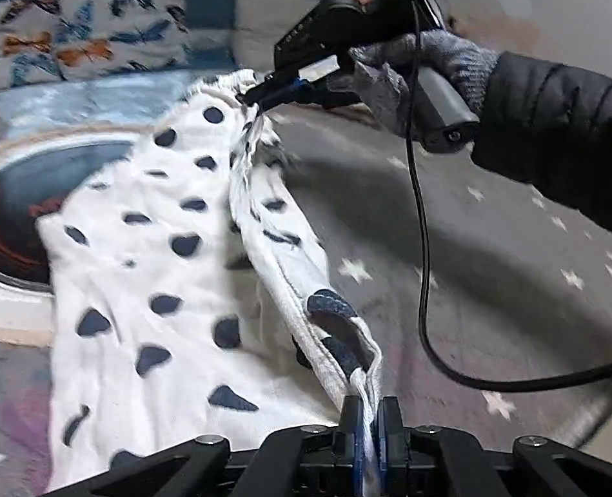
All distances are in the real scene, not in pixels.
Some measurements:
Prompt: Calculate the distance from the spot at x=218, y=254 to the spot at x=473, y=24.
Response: roughly 216.5 centimeters

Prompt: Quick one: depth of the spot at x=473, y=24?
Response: roughly 200.1 centimeters

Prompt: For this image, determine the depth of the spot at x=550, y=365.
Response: roughly 30.1 centimeters

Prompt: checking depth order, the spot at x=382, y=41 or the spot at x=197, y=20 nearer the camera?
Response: the spot at x=382, y=41

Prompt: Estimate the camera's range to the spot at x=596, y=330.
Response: roughly 34.9 centimeters

